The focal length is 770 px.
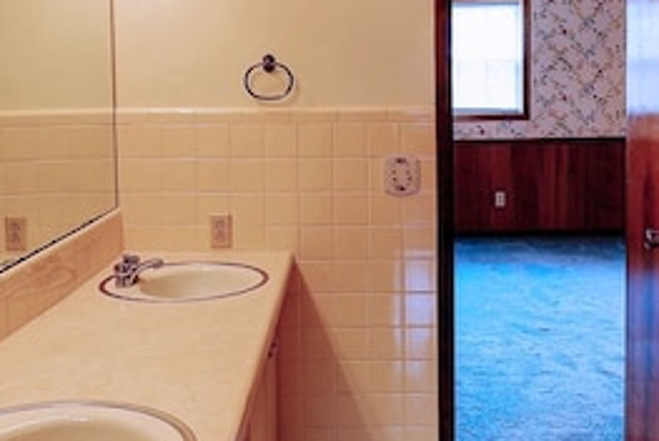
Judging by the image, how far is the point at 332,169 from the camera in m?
2.42

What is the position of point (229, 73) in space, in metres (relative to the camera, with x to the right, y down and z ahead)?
(-0.32, -0.47, 2.40)

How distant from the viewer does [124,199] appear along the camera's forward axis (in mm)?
2448

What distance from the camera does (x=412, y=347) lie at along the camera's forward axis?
2.52 m

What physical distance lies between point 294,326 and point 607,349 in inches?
82.5

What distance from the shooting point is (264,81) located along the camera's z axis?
2398 millimetres

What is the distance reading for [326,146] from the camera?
7.90 ft

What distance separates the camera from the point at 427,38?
2363mm

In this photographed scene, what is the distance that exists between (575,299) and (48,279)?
3721 mm

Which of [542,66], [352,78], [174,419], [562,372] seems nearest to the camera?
[174,419]

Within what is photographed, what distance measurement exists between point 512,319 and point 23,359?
11.1 ft

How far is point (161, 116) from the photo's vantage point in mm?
2409

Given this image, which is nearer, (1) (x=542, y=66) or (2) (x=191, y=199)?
(2) (x=191, y=199)

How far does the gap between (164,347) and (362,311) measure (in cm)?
105

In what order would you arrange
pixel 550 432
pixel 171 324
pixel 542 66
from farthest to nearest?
1. pixel 542 66
2. pixel 550 432
3. pixel 171 324

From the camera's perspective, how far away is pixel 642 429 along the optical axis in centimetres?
244

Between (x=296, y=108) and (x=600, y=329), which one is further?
(x=600, y=329)

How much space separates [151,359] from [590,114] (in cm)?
582

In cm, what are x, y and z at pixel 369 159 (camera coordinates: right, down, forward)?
(12, -20, 241)

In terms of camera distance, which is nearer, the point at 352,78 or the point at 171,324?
the point at 171,324

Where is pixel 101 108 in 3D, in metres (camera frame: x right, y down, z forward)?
(-0.69, -0.34, 2.29)

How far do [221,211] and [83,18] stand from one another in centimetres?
72

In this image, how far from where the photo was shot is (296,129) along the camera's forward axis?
2404mm
